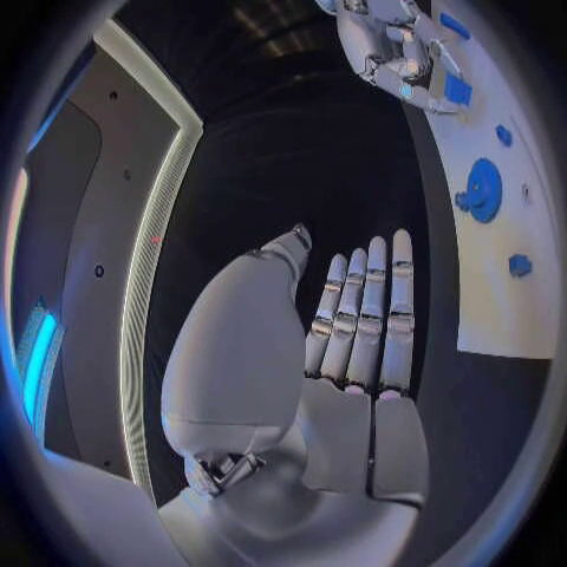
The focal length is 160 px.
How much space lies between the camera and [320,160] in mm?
668

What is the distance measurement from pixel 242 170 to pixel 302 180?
406 millimetres

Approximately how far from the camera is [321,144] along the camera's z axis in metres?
0.685

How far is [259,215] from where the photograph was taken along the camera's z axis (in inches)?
28.62

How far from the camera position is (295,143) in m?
0.747

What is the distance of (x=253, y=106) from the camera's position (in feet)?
3.274

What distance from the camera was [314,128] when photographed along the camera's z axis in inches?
28.56

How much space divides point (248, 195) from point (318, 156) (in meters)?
0.390

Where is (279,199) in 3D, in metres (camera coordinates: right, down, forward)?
(-0.029, -0.316, 0.706)

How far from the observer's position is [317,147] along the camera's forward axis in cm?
69.3

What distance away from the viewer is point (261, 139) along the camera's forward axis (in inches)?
33.59

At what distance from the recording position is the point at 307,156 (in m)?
0.700

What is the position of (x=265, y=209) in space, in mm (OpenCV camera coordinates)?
(-96, -280, 722)

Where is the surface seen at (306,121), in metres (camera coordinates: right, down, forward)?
(0.125, -0.777, 0.760)
